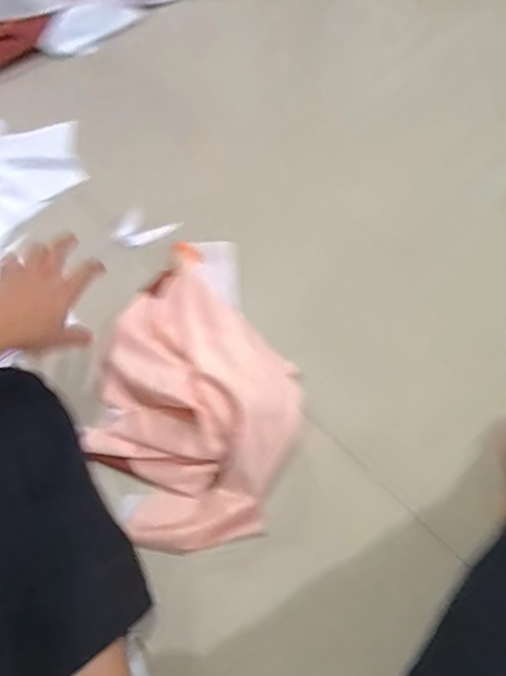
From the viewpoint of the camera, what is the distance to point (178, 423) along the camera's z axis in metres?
0.606

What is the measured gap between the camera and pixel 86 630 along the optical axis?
47.5 cm

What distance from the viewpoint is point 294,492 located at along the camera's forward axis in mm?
601

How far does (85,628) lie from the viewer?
47.5cm

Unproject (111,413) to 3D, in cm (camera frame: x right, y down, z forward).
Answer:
(-16.1, 8.6, 63.5)

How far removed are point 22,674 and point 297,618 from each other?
0.848 feet

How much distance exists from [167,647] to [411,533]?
264 mm

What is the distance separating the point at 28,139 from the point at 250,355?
49.5 cm

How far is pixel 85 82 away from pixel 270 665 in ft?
2.989

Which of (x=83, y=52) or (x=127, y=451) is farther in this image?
(x=83, y=52)

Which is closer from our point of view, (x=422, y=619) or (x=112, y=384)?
(x=422, y=619)

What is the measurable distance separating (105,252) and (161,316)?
143mm

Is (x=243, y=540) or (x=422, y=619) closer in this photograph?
(x=422, y=619)

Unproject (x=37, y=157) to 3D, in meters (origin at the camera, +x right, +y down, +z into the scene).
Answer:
(-0.317, -0.259, 0.851)

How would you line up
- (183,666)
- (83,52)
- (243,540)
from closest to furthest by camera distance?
1. (183,666)
2. (243,540)
3. (83,52)

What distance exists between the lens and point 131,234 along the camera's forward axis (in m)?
0.788

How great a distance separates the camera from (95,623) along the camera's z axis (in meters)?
0.480

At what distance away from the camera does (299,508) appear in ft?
1.954

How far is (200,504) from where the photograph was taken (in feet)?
1.940

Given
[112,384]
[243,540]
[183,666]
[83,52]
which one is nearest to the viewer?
[183,666]

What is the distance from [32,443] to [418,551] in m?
0.385

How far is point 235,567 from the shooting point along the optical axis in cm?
56.8

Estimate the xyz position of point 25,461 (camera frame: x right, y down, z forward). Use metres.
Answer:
(-0.210, 0.114, 0.504)
